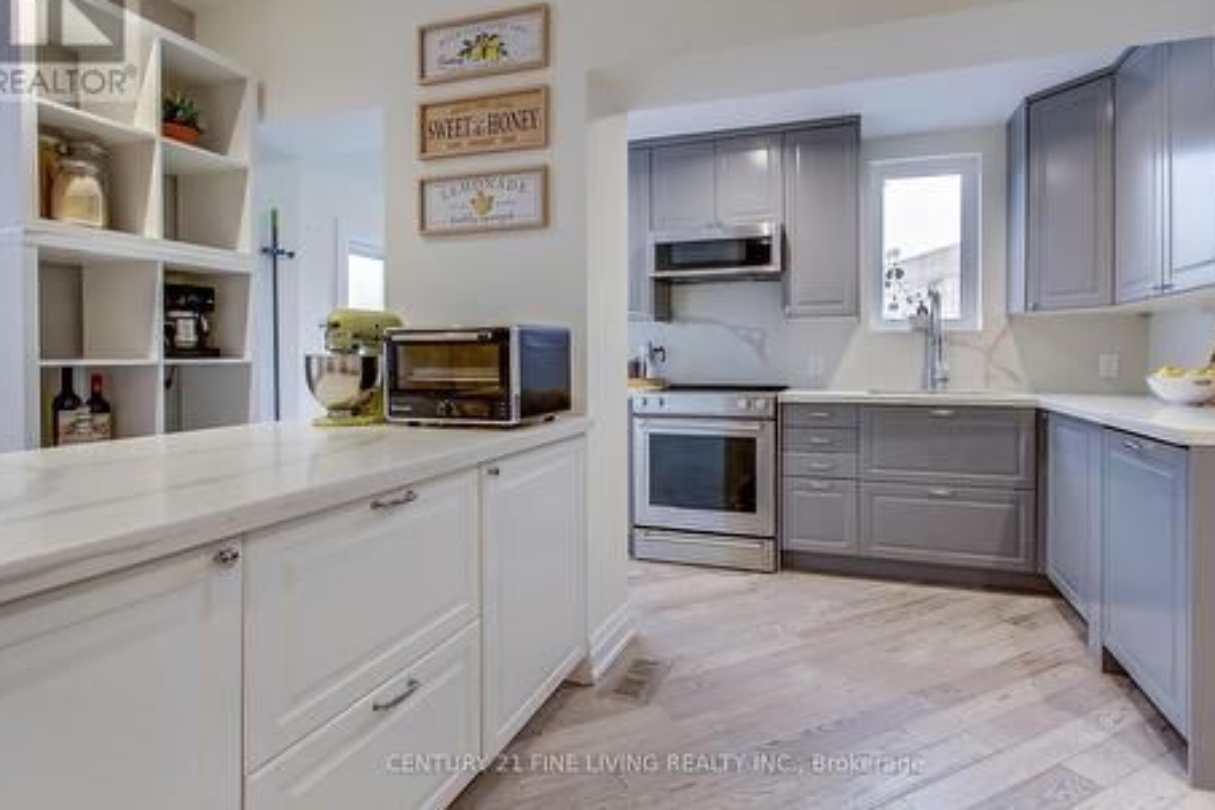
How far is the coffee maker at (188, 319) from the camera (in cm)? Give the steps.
Edge pixels: (192, 283), (192, 356)
Real size: about 27.3 cm
Size in the image = 356 - 283 = 73 px
Focal length: about 650 px
Depth = focal length * real size / size in the image = 650 * 27.3 / 73 = 243.1 cm
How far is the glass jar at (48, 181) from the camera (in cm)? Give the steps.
Edge pixels: (50, 134), (50, 219)
Real size: about 25.7 cm
Size in the image = 219 - 134 = 85 px
Depth = focal length * real size / size in the image = 650 * 25.7 / 85 = 196.5 cm
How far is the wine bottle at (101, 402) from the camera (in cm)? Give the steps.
Edge pixels: (93, 373), (104, 439)
Real size: about 22.4 cm
Size in the image = sqrt((104 - 93)^2 + (439 - 373)^2) = 67 px
Depth = focal length * real size / size in the image = 650 * 22.4 / 67 = 217.3 cm
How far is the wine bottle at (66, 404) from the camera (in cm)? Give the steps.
Edge pixels: (73, 370), (52, 444)
Real size: about 24.6 cm
Size in the image = sqrt((73 - 52)^2 + (444 - 370)^2) = 77 px
Depth = focal length * real size / size in the image = 650 * 24.6 / 77 = 207.7 cm
